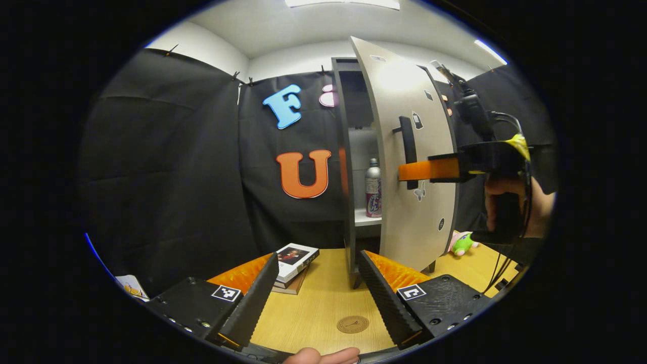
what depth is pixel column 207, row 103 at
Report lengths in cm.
~60.7 centimeters.
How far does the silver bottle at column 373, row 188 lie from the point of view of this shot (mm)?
~455 millimeters.
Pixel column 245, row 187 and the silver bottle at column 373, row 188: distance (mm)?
~752 millimeters.
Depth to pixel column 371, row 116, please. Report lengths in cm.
~67.2 centimeters.
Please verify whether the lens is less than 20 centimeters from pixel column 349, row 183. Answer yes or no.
No.
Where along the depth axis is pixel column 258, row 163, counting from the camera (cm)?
~89.1 centimeters.
